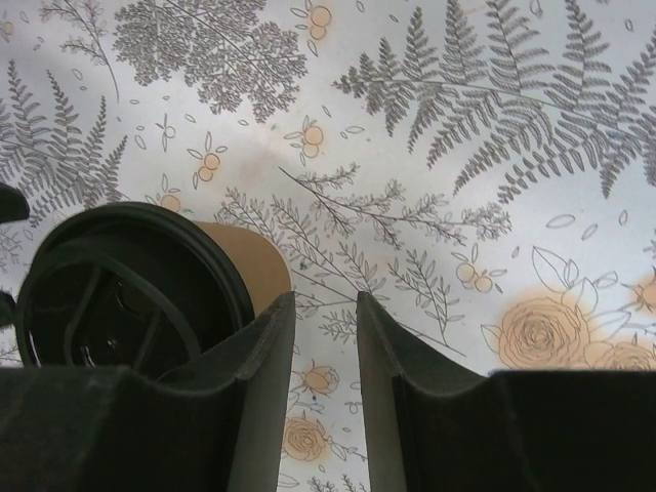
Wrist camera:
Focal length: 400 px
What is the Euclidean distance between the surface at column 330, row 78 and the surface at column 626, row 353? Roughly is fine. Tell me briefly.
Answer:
Around 198 mm, point to point.
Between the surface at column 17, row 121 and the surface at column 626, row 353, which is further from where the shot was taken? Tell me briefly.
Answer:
I'd go with the surface at column 17, row 121.
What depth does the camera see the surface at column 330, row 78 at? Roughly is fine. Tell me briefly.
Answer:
I'd estimate 207 mm.
